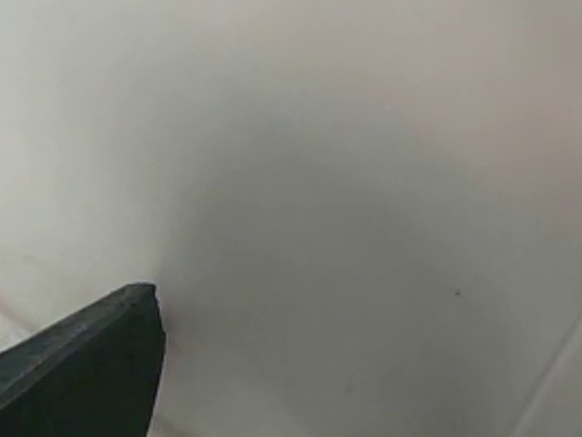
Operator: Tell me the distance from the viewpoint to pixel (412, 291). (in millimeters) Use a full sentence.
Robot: Pixel (412, 291) has a depth from the camera of 133 millimeters.
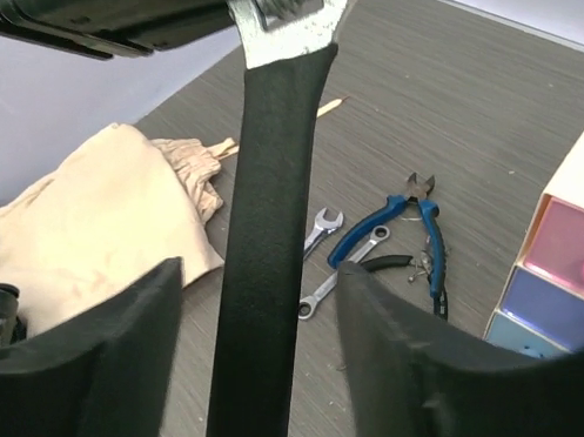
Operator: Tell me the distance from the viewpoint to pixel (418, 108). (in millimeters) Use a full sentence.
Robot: Pixel (418, 108) has a depth from the camera of 603 millimeters.
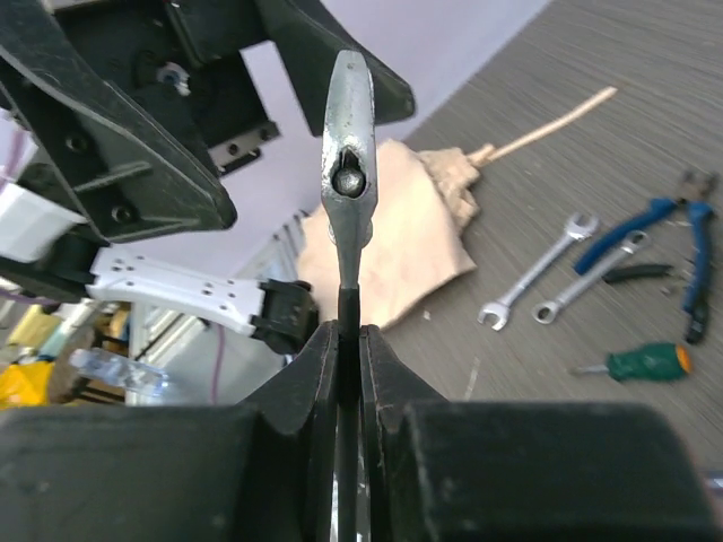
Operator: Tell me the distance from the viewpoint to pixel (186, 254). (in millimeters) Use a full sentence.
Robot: Pixel (186, 254) has a depth from the camera of 860 millimeters.
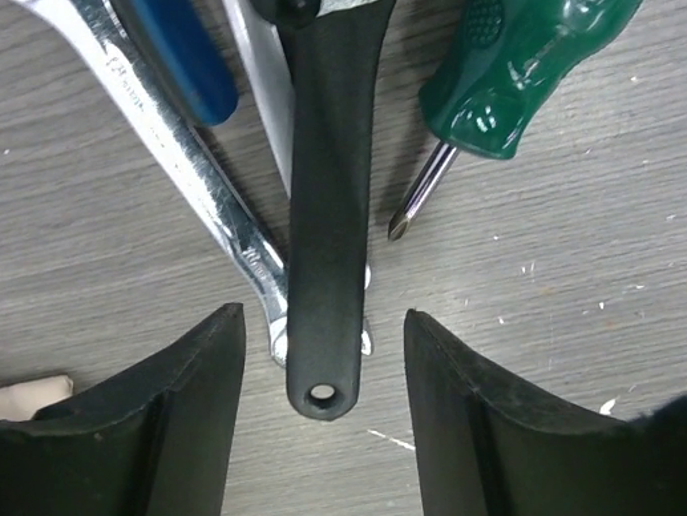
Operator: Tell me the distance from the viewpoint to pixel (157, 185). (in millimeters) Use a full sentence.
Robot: Pixel (157, 185) has a depth from the camera of 149 millimeters.
